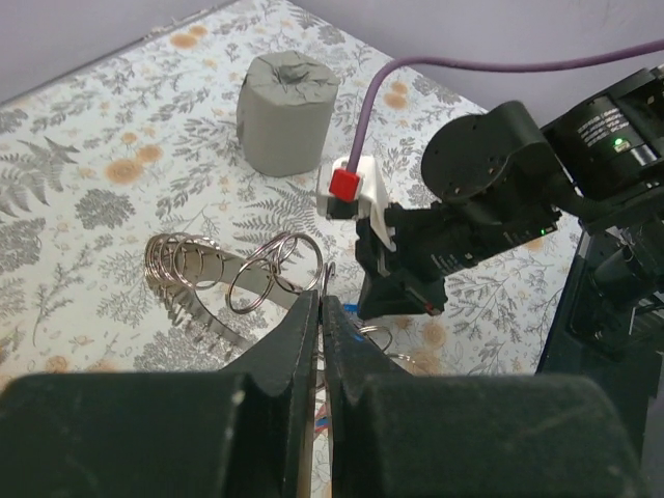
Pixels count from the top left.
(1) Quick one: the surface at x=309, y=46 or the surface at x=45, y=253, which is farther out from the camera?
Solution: The surface at x=309, y=46.
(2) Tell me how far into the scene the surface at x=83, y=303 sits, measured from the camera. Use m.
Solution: 0.39 m.
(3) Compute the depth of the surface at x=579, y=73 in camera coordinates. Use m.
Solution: 0.64 m.
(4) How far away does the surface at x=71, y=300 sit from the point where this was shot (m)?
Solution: 0.39 m.
